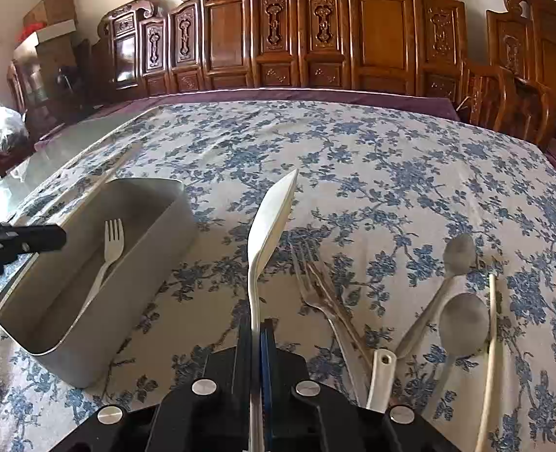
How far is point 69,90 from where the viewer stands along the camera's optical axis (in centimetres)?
140.0

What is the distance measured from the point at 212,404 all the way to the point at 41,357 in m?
0.155

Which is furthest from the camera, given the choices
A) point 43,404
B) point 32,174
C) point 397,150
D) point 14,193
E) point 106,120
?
point 106,120

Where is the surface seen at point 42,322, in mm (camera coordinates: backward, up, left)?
(-217, -90, 231)

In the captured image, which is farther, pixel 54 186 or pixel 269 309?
pixel 54 186

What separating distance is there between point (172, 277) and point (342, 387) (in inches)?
6.81

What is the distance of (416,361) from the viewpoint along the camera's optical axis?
177mm

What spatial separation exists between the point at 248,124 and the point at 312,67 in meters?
0.811

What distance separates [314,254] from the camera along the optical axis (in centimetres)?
26.5

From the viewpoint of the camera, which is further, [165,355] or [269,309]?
[269,309]

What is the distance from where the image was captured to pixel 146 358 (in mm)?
192

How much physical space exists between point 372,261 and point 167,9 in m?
1.722

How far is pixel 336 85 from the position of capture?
3.782ft

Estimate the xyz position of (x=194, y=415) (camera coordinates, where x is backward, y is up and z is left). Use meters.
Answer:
(-0.062, -0.047, 0.020)

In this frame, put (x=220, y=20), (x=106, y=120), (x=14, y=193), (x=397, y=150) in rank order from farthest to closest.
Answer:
1. (x=220, y=20)
2. (x=106, y=120)
3. (x=14, y=193)
4. (x=397, y=150)

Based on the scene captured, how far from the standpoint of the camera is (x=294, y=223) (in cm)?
30.1

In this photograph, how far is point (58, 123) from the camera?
1.428m

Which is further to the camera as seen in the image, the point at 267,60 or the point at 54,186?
the point at 267,60

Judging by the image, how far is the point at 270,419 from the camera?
0.219 feet

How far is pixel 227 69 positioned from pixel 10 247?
138.7 cm

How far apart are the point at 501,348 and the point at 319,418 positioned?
0.198 metres

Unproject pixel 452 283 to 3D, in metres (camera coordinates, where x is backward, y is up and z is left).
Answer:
(-0.225, -0.045, -0.151)

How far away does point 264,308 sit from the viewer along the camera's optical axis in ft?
0.737
